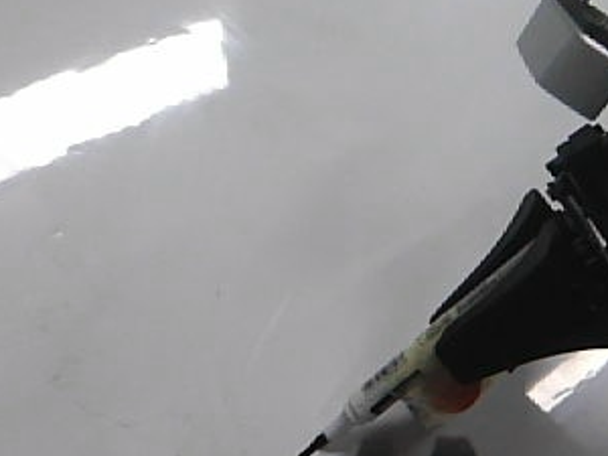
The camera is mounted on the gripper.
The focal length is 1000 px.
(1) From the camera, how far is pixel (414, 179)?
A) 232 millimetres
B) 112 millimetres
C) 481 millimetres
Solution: C)
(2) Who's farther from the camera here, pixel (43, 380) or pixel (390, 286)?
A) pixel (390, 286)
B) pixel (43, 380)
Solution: A)
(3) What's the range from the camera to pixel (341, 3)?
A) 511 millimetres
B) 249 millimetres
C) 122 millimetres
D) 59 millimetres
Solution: A)
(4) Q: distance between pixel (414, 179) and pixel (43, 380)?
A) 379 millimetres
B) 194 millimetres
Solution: B)
